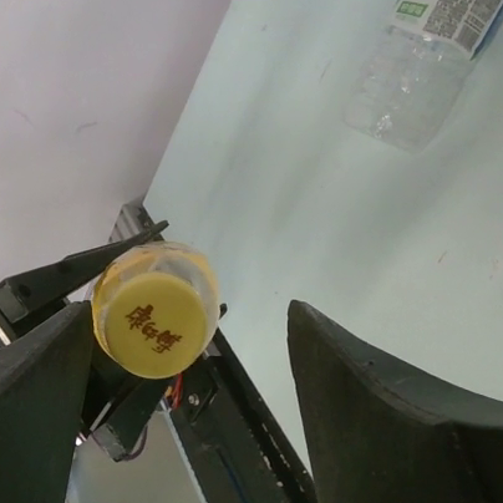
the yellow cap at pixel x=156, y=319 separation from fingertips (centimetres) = 1.4
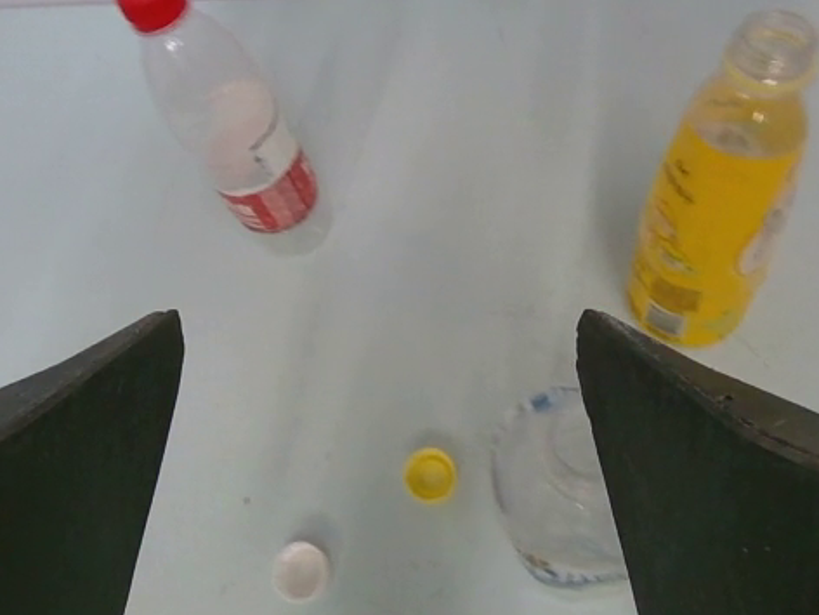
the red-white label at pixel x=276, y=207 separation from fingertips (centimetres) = 30.3
